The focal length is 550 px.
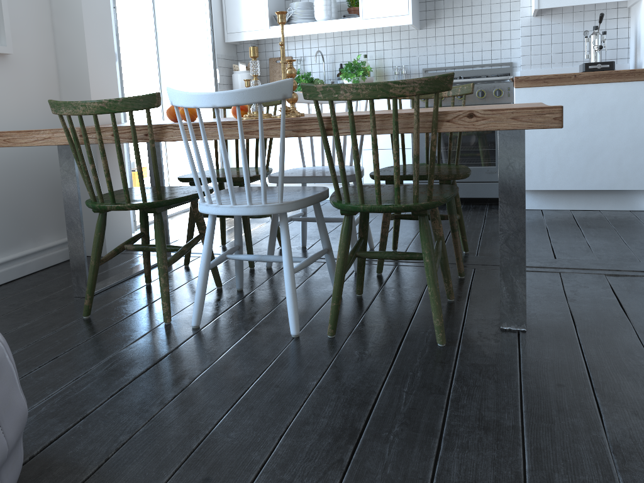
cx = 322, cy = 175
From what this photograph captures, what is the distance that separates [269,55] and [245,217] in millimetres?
2644

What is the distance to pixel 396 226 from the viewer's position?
277 cm

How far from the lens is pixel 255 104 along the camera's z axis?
2.37m

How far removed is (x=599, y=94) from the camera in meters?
3.41

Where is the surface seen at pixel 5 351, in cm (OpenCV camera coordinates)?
(-62, 35, 109)

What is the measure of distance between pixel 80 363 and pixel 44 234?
1.37 metres

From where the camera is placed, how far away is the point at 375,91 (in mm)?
1597

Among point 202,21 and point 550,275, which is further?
point 202,21

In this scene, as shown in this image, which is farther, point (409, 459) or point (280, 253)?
point (280, 253)

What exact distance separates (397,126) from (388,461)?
34.5 inches

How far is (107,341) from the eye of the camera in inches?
73.7

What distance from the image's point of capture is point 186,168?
14418 millimetres

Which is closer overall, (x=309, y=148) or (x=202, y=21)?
(x=309, y=148)

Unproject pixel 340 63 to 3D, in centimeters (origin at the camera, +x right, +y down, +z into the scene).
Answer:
(16, -95, 470)

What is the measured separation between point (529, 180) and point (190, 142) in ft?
38.4

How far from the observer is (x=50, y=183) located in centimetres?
290

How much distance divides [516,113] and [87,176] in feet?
4.89

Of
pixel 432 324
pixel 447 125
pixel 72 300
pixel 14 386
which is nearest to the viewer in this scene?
pixel 14 386

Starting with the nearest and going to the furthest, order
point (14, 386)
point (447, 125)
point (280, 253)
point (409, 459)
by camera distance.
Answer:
point (14, 386), point (409, 459), point (447, 125), point (280, 253)

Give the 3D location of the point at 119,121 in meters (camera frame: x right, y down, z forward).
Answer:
(-1.14, -0.30, 3.11)

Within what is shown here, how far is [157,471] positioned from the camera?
1.17 m

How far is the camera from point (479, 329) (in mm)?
1811

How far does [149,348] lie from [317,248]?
4.28ft
